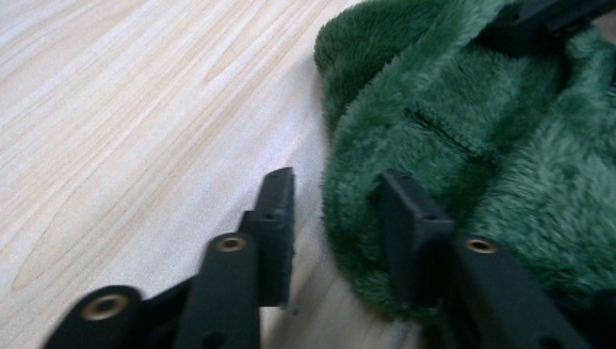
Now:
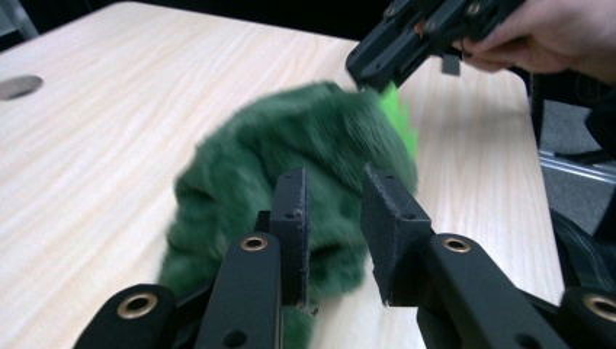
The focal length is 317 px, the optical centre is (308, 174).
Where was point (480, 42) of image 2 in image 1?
moved
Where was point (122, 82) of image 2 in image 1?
out of view
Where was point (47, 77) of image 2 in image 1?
out of view
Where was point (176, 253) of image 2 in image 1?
moved
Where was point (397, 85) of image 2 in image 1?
moved
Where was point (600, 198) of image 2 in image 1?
out of view
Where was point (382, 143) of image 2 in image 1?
moved
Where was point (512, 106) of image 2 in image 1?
out of view
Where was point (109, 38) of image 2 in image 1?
out of view
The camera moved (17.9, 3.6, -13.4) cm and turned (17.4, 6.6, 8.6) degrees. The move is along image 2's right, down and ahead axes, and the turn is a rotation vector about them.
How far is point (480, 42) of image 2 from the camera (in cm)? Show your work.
Same point in image 1: it moved, so can't triangulate
Estimated depth ~ 21.9 cm
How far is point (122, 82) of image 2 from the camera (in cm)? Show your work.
Same point in image 1: out of view, so can't triangulate
Estimated depth ~ 34.5 cm
